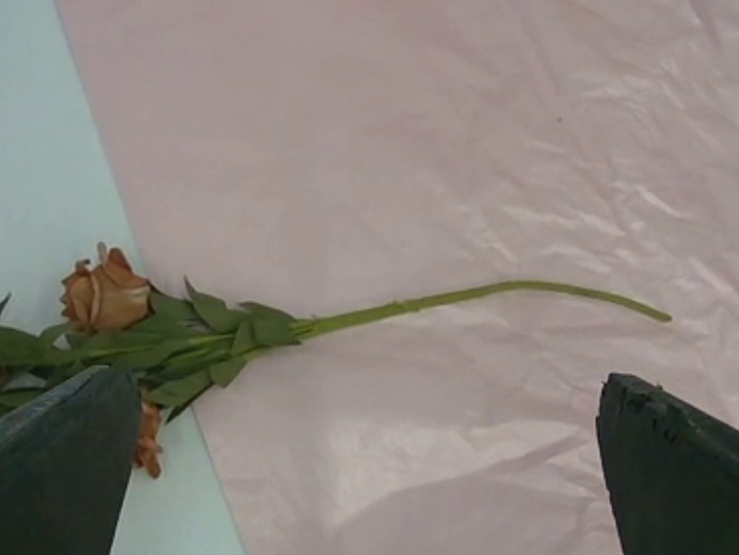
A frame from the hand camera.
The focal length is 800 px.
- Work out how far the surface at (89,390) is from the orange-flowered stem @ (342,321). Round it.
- About 28 cm.
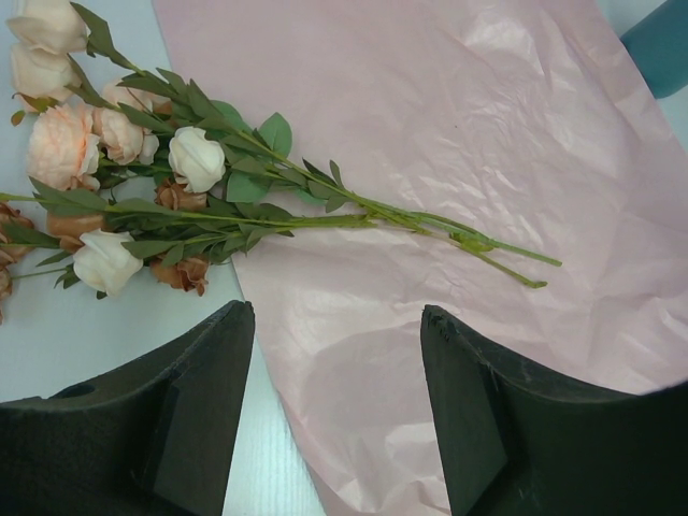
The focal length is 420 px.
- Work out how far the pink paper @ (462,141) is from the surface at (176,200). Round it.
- About 29 cm.
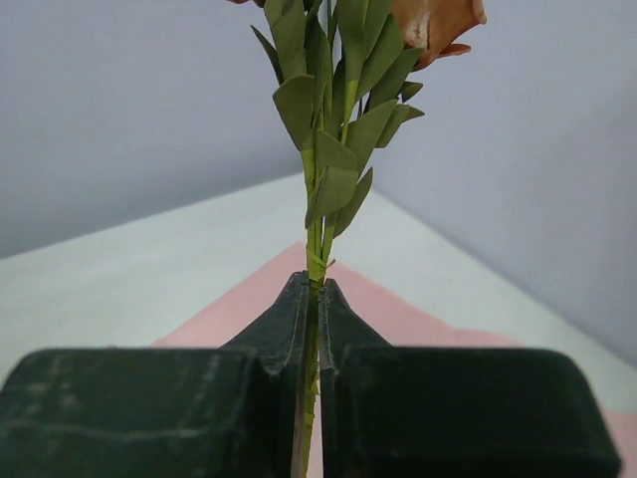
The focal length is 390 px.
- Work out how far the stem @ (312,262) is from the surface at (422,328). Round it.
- About 41 cm.
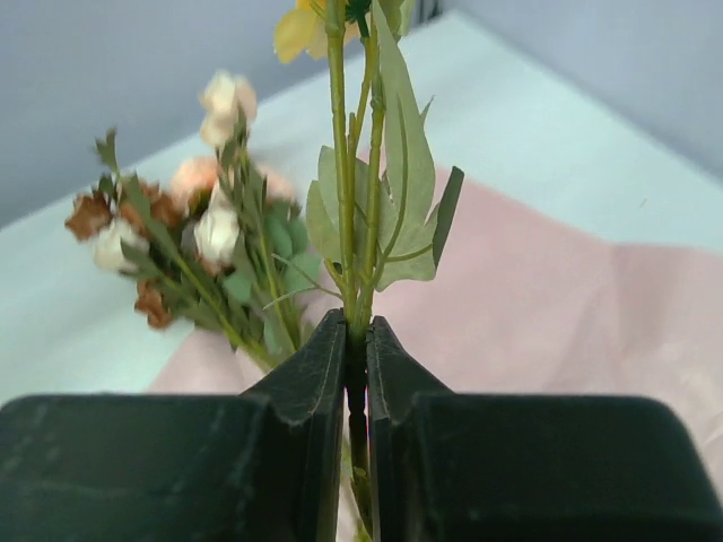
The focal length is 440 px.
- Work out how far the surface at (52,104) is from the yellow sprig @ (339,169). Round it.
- About 50 cm.
